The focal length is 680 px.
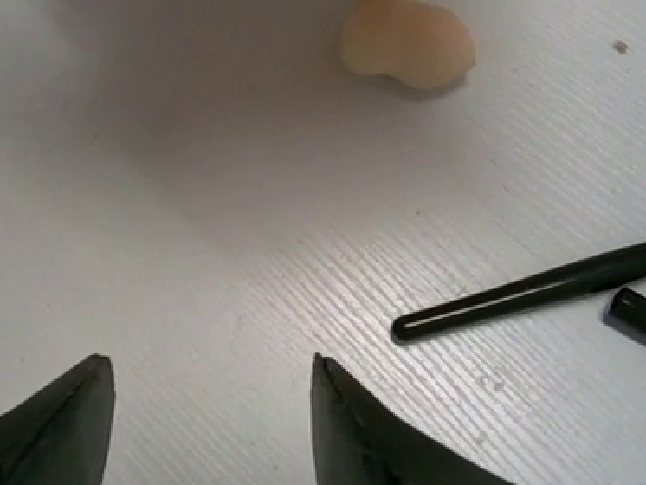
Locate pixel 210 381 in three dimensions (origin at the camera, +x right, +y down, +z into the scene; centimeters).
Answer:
(-4.8, 5.9, 28.2)

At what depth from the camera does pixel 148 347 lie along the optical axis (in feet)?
0.943

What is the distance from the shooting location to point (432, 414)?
27.4cm

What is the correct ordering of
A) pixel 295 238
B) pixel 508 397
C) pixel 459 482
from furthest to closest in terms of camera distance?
pixel 295 238, pixel 508 397, pixel 459 482

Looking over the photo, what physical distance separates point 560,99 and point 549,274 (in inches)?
3.16

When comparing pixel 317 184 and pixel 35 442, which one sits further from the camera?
pixel 317 184

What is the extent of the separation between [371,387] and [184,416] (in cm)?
7.9

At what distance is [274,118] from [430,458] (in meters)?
0.244

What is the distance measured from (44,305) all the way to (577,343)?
0.228 metres

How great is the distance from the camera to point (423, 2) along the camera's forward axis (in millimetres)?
329

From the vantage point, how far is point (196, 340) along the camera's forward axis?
11.31 inches

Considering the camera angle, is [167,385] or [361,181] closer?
[167,385]

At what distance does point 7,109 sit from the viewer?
1.071 feet

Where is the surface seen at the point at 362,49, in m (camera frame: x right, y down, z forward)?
(0.016, -0.081, 0.298)

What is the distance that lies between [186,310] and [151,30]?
0.143 metres

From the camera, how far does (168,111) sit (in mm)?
320

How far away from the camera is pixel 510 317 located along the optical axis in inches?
11.18

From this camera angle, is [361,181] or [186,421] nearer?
[186,421]

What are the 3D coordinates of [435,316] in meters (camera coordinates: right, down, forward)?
(0.045, 0.030, 0.279)

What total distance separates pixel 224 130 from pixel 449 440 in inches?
6.61

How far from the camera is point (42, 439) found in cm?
9.3

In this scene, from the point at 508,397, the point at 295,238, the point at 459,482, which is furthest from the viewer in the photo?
the point at 295,238

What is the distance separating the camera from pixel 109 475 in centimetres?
27.2
